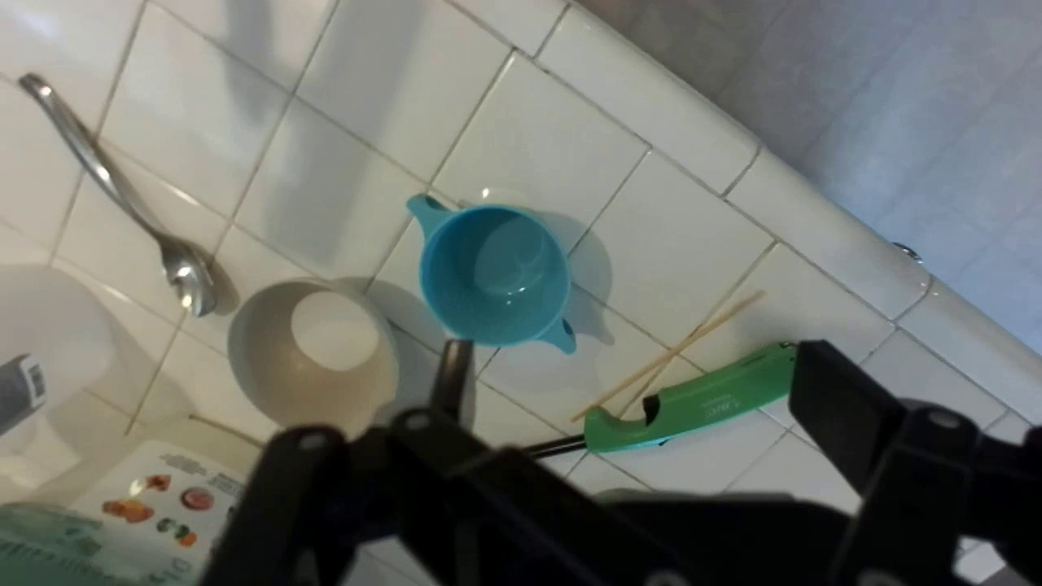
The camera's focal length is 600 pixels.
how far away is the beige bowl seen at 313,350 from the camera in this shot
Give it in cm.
48.2 centimetres
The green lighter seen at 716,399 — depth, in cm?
44.3 centimetres
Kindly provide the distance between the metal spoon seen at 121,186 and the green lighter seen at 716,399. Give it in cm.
47.3 centimetres
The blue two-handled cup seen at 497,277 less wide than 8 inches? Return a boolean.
true
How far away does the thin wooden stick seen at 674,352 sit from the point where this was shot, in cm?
45.6 centimetres
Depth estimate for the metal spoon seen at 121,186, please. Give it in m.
0.450 metres
